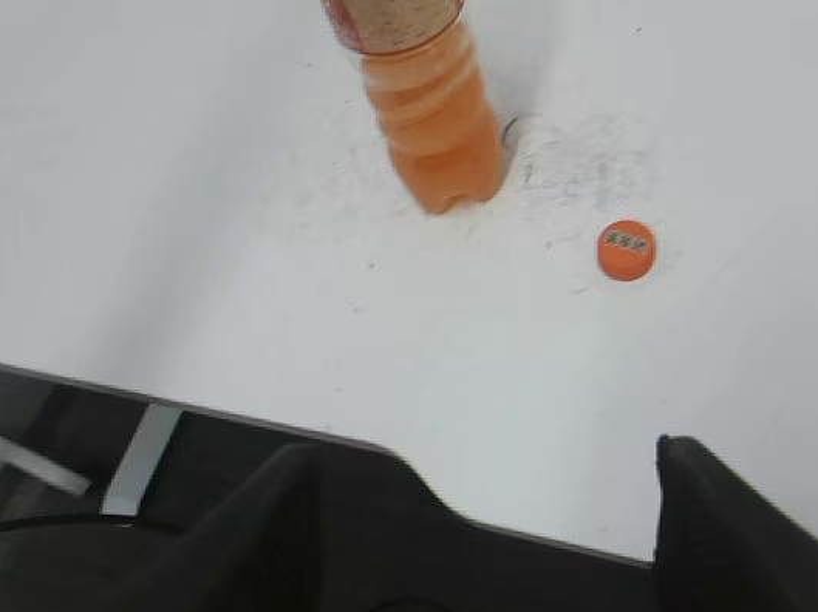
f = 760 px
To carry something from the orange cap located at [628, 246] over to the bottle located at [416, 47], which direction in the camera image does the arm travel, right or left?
left

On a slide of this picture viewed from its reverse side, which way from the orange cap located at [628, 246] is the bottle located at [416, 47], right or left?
right

